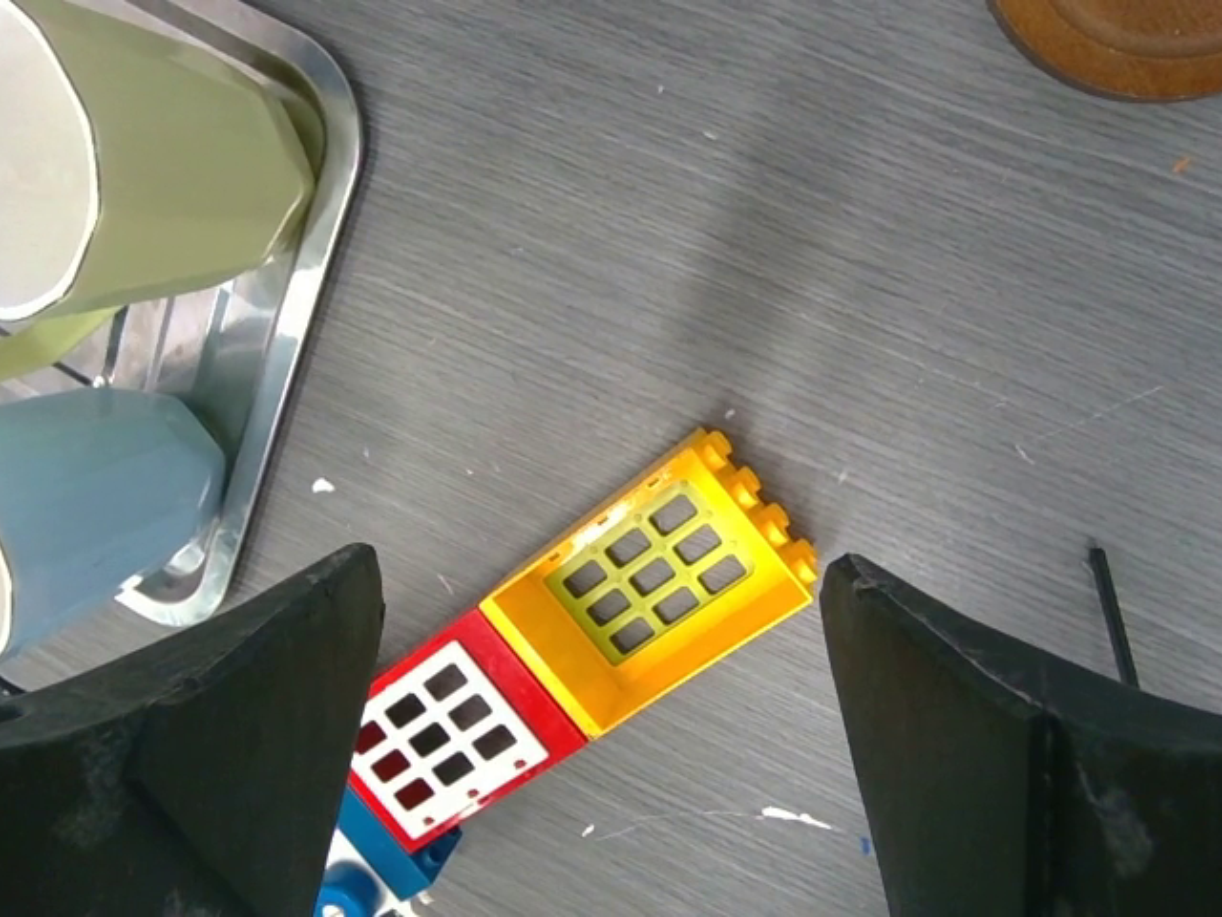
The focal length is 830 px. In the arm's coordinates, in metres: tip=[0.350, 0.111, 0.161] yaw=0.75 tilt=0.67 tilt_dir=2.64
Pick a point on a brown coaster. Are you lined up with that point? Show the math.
Brown coaster: pixel (1140, 48)
Spot straight below the gripper: (706, 428)
Error right in the image: about 0.115 m
Error up in the image: about 0.110 m
Image right, in the arm's axes = (cos(yaw), sin(yaw)) = (cos(0.75), sin(0.75)) = (0.732, 0.682)
Image up, in the arm's axes = (-sin(yaw), cos(yaw)) = (-0.682, 0.732)
Move = error right * image right + error up * image up = 0.115 * (0.732, 0.682) + 0.110 * (-0.682, 0.732) = (0.009, 0.159) m
Goal = tip + move = (0.350, 0.111) + (0.009, 0.159) = (0.359, 0.270) m
Length of the move = sqrt(0.009^2 + 0.159^2) = 0.159 m
Lined up (within 0.02 m)? 0.159 >= 0.02, so no
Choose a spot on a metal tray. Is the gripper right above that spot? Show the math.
Metal tray: pixel (207, 344)
Spot straight below the gripper: (706, 428)
Error right in the image: about -0.205 m
Error up in the image: about 0.023 m
Image right, in the arm's axes = (cos(yaw), sin(yaw)) = (cos(0.75), sin(0.75)) = (0.732, 0.682)
Image up, in the arm's axes = (-sin(yaw), cos(yaw)) = (-0.682, 0.732)
Move = error right * image right + error up * image up = -0.205 * (0.732, 0.682) + 0.023 * (-0.682, 0.732) = (-0.166, -0.123) m
Goal = tip + move = (0.350, 0.111) + (-0.166, -0.123) = (0.184, -0.012) m
Length of the move = sqrt((-0.166)^2 + (-0.123)^2) = 0.207 m
Lined up (within 0.02 m)? 0.207 >= 0.02, so no
